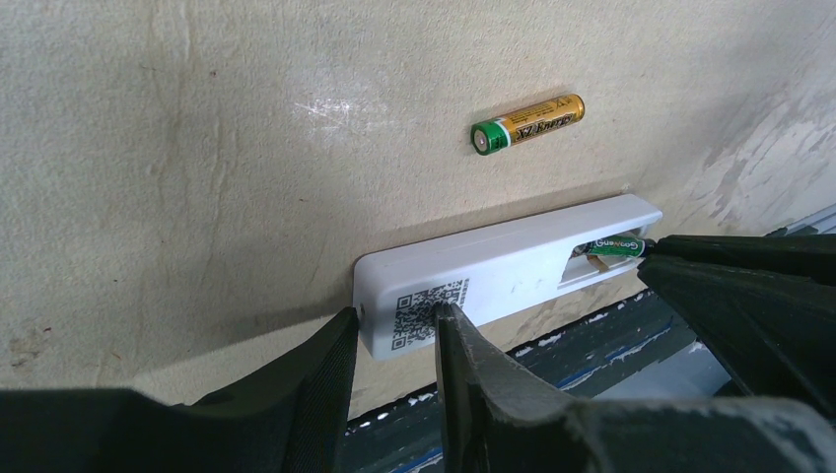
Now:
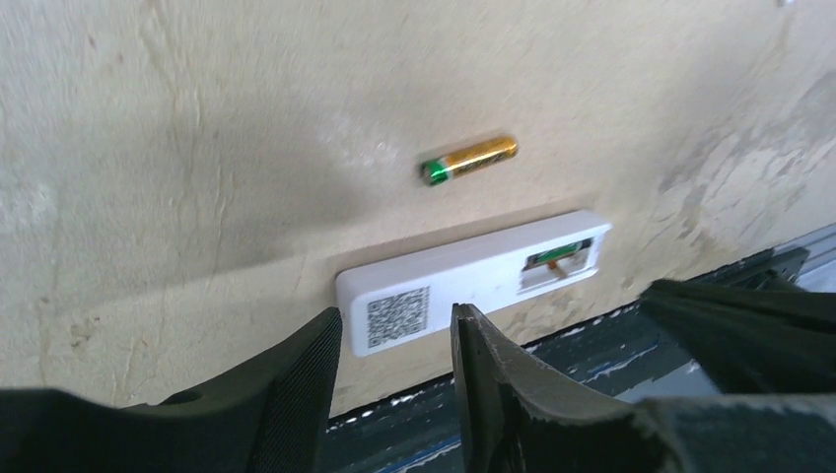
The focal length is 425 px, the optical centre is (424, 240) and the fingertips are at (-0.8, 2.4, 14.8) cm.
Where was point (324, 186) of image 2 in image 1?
[354, 152]
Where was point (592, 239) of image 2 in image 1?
[640, 229]
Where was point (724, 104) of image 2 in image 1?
[785, 68]
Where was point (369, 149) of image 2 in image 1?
[412, 105]
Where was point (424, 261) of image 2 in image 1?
[463, 247]
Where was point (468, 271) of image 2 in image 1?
[512, 261]
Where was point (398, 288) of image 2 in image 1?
[433, 280]
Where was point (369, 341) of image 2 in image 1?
[393, 342]
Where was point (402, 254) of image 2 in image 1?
[438, 236]
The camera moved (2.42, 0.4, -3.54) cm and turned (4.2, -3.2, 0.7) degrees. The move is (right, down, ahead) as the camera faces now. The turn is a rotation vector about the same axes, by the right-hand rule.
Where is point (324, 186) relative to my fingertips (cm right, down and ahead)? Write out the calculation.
Same point in image 1: (354, 152)
Lens distortion: small
Without the rotation = (354, 152) rotated by (-4.2, 3.2, -0.7) degrees = (378, 185)
Disparity in x = 378 − 324 = 54 px
Pixels from centre = 378 − 424 = -46 px
Depth = (focal length × move right − pixels from centre × move ahead) / disparity = (425 × 2.42 − (-46) × (-3.54)) / 54 = (1028.5 − 162.84) / 54 = 865.66 / 54 = 16.0 cm
Right of the camera = (x − centre x) × depth / focal length = (324 − 424) × 16.0 / 425 = -3.8 cm
Down from the camera = (y − centre y) × depth / focal length = (186 − 240) × 16.0 / 425 = -2.0 cm
From the fingertips = (right, down, depth) − fingertips = (-3.8, -2.0, 16.0) − (-0.8, 2.4, 14.8) = (-3.0, -4.4, 1.2) cm
If I closed now, would that point be between the fingertips? no
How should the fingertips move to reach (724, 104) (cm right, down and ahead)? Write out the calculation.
Same point in image 1: (785, 68)
Lens distortion: small
Without the rotation = (785, 68) rotated by (-4.2, 3.2, -0.7) degrees = (815, 91)
Disparity in x = 815 − 724 = 91 px
Pixels from centre = 815 − 424 = 391 px
Depth = (focal length × move right − pixels from centre × move ahead) / disparity = (425 × 2.42 − 391 × (-3.54)) / 91 = (1028.5 − (-1384.14)) / 91 = 2412.64 / 91 = 26.5 cm
Right of the camera ≈ 18.9 cm
Down from the camera ≈ -8.6 cm
From the fingertips = (right, down, depth) − fingertips = (18.9, -8.6, 26.5) − (-0.8, 2.4, 14.8) = (19.7, -11.0, 11.7) cm
If I closed now, would that point be between the fingertips? no
